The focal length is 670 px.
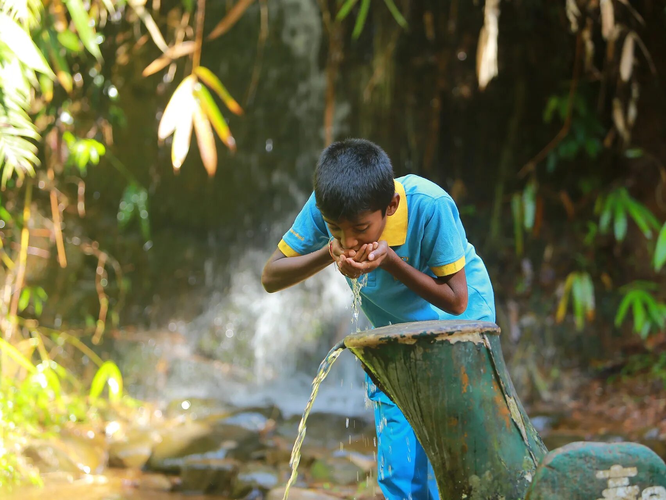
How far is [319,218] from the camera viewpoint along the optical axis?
2.22 metres

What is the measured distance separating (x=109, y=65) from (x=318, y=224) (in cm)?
398

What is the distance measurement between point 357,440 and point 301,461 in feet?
2.05

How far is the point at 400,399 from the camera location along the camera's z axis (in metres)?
1.95

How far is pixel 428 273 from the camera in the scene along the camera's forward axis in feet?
7.32

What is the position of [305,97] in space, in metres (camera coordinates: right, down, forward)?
(-0.28, -1.55, 6.81)

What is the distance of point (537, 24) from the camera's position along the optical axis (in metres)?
5.73

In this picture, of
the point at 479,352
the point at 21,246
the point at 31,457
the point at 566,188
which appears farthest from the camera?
the point at 566,188

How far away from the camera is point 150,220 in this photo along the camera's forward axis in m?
6.48

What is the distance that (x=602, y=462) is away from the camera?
1.65 meters

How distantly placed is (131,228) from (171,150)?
85cm

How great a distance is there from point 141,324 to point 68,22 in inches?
107

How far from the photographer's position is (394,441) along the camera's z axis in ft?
7.38

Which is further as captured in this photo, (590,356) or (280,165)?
(280,165)

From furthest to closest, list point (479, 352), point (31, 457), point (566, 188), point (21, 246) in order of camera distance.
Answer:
point (566, 188), point (21, 246), point (31, 457), point (479, 352)

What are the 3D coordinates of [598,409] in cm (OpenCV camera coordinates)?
(202, 121, 513)

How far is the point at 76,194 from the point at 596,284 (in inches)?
183

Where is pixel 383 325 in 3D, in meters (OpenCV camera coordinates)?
(0.19, 0.28, 2.48)

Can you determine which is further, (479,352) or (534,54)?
(534,54)

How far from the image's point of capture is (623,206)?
16.3 feet

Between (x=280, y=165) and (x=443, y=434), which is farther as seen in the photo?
(x=280, y=165)

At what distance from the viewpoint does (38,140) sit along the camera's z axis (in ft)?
17.0

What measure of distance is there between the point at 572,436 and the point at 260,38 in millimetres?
4620
